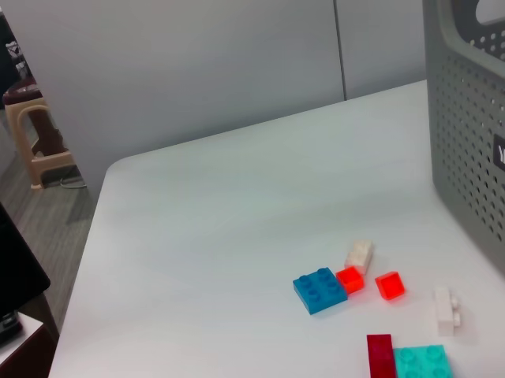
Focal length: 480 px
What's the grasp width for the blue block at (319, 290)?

I'd put it at 0.032 m.

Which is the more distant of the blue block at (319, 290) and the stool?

The more distant is the stool.

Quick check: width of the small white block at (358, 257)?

Maybe 0.017 m.

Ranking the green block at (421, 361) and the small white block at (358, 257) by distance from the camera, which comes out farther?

The small white block.

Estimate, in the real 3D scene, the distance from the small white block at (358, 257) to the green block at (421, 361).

Estimated: 0.103 m.

